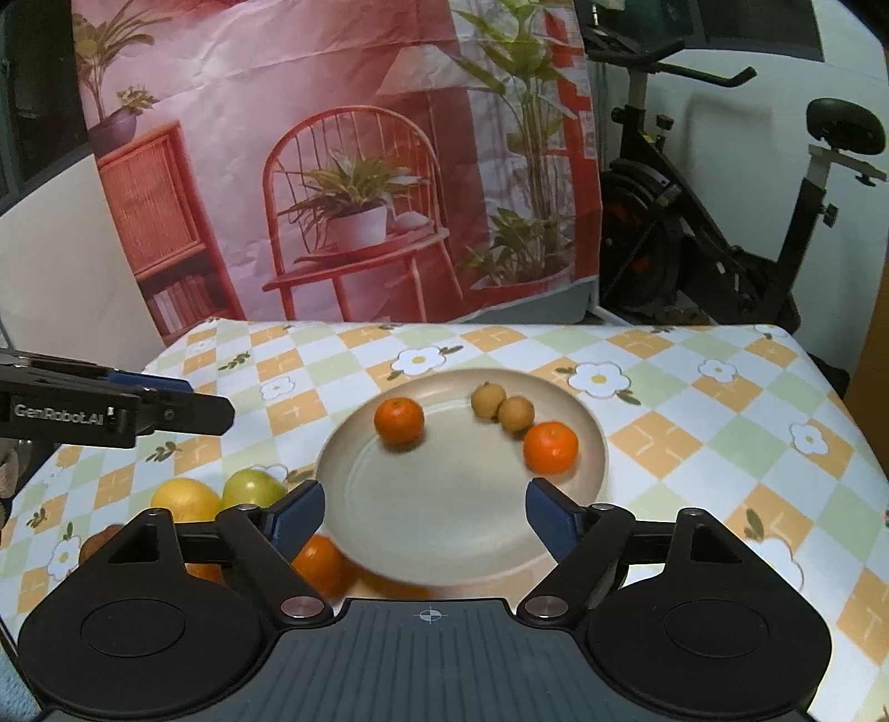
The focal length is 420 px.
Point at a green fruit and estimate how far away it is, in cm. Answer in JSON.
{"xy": [257, 487], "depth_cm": 25.4}
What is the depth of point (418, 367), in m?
0.412
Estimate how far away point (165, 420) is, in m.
0.154
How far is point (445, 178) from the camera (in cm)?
89.4
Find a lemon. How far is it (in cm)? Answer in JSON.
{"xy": [189, 500], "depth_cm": 23.8}
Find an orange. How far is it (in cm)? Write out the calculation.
Position in the image: (550, 445)
Edge pixels: (550, 421), (550, 474)
Span in pixels = 474 - 421 = 53 px
Real span ≈ 3.4 cm
Depth = focal length · real span / span in pixels = 420 · 3.4 / 53 = 26.9 cm
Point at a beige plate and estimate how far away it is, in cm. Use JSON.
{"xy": [430, 515], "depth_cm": 25.8}
